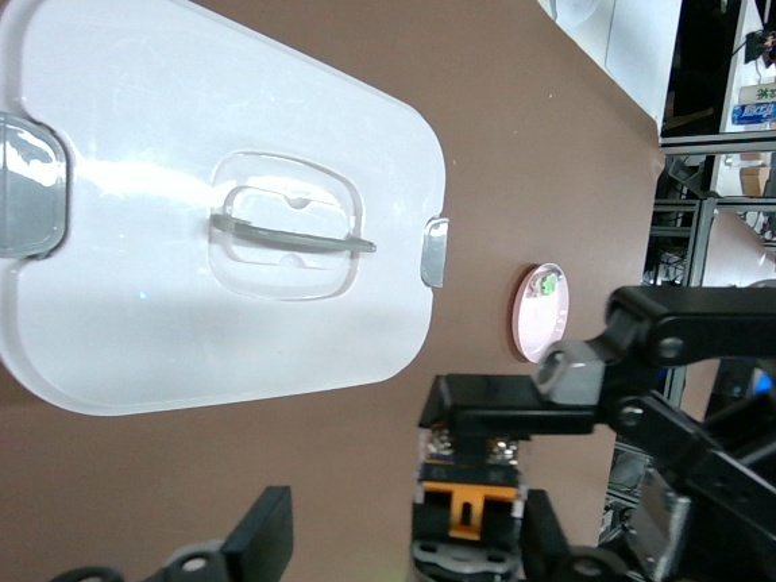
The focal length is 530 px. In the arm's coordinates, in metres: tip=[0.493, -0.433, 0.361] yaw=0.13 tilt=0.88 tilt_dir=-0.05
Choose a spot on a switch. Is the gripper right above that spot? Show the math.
Switch: pixel (466, 504)
Where the gripper would land: (403, 527)
Error right in the picture ≈ 0.013 m
Error up in the picture ≈ 0.007 m
Picture right, in the arm's axes = (cos(yaw), sin(yaw)) = (cos(0.13), sin(0.13)) = (0.992, 0.130)
Picture up, in the arm's axes = (-sin(yaw), cos(yaw)) = (-0.130, 0.992)
Move = error right * picture right + error up * picture up = 0.013 * (0.992, 0.130) + 0.007 * (-0.130, 0.992) = (0.012, 0.009) m
Target = tip + move = (0.493, -0.433) + (0.012, 0.009) = (0.505, -0.424) m
Length of the move = sqrt(0.012^2 + 0.009^2) = 0.015 m
Lined up (within 0.02 m)? 0.015 < 0.02, so yes
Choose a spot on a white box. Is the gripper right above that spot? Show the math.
White box: pixel (163, 324)
Where the gripper would land: (403, 527)
Error right in the picture ≈ 0.022 m, ignoring height (the point only appears left of the landing spot because of the viewpoint)
Error up in the picture ≈ 0.035 m
Picture right, in the arm's axes = (cos(yaw), sin(yaw)) = (cos(0.13), sin(0.13)) = (0.992, 0.130)
Picture up, in the arm's axes = (-sin(yaw), cos(yaw)) = (-0.130, 0.992)
Move = error right * picture right + error up * picture up = 0.022 * (0.992, 0.130) + 0.035 * (-0.130, 0.992) = (0.017, 0.038) m
Target = tip + move = (0.493, -0.433) + (0.017, 0.038) = (0.510, -0.395) m
Length of the move = sqrt(0.017^2 + 0.038^2) = 0.042 m
Lined up (within 0.02 m)? 0.042 >= 0.02, so no
